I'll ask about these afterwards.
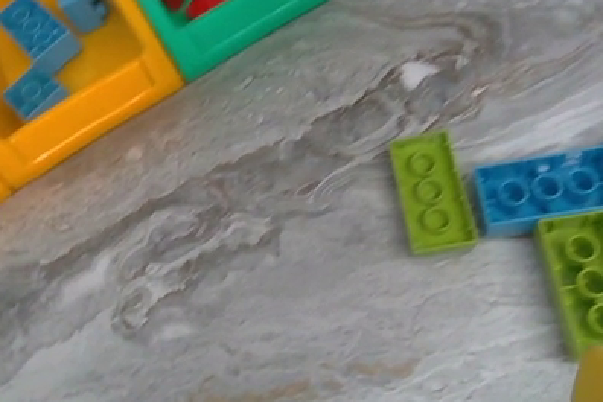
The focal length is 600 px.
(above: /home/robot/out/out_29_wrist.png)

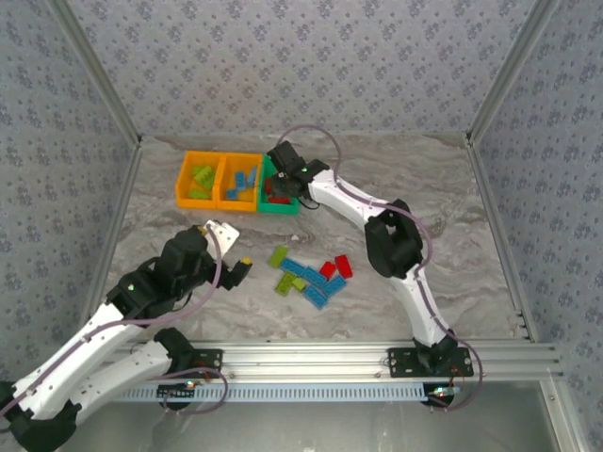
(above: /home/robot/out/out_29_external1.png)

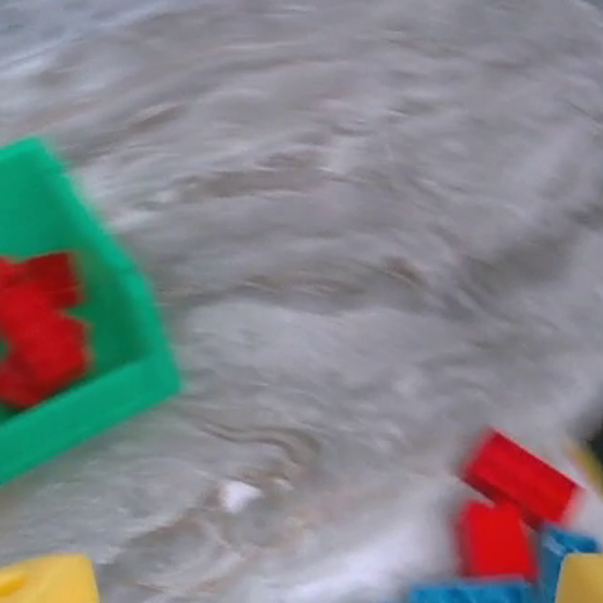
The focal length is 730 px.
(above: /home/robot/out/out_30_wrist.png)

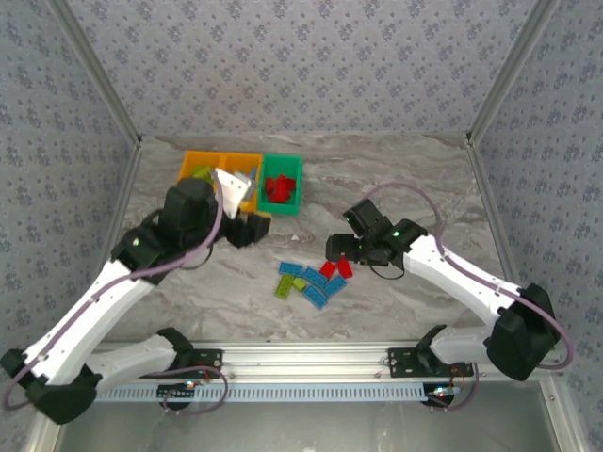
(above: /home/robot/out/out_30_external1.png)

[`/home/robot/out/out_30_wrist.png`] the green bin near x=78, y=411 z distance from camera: 0.393 m
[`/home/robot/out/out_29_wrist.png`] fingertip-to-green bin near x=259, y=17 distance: 0.287 m
